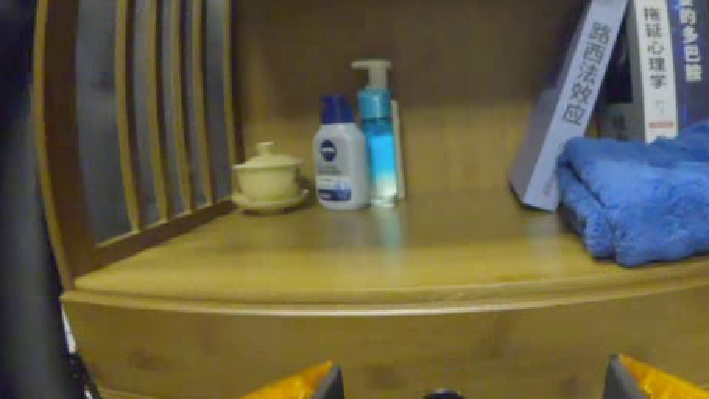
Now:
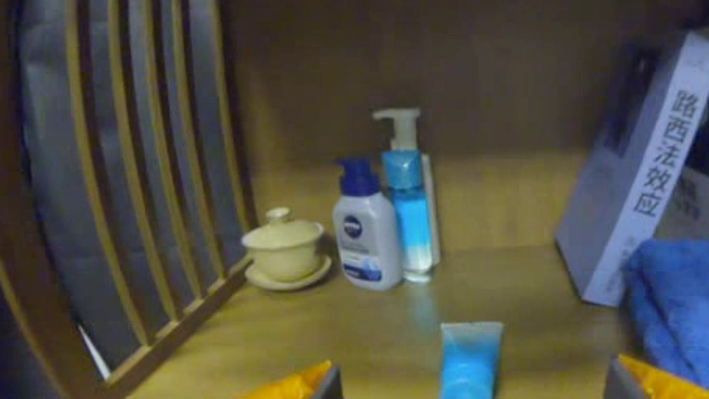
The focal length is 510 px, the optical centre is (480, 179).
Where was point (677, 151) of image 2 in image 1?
[596, 71]
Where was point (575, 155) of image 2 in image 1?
[524, 105]
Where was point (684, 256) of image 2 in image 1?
[604, 145]
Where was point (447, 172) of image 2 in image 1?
[414, 118]
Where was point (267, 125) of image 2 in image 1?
[262, 81]
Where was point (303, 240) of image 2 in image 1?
[284, 164]
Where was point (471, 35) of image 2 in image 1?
[436, 6]
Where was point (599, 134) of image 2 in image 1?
[542, 84]
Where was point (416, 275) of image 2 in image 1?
[383, 201]
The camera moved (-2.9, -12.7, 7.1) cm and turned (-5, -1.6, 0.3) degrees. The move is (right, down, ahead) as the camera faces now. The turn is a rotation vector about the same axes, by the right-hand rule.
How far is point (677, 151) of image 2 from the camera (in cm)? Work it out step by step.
Match in image 1: (596, 71)
Lens distortion: too large to triangulate
Depth by eye ≈ 36.3 cm
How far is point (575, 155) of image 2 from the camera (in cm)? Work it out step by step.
Match in image 1: (524, 105)
Lens distortion: too large to triangulate
Depth by eye ≈ 53.1 cm
